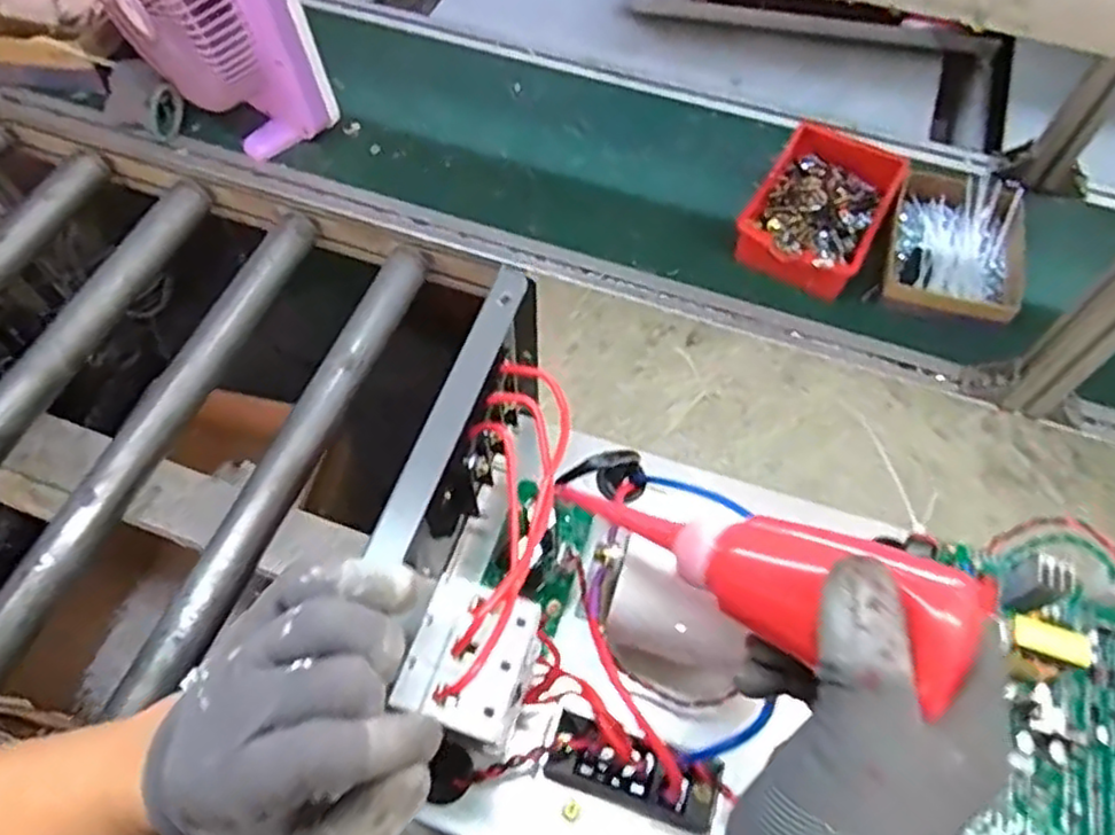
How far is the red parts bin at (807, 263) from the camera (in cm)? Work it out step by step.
Opposite edges: (853, 137), (777, 280)
Actual size ≈ 18.2 cm
Apparent size = √((853 − 777)² + (280 − 137)²) = 162 px
Focal length ≈ 760 px
Distance = focal length × actual size ÷ apparent size = 760 × 18.2 ÷ 162 = 85.4 cm
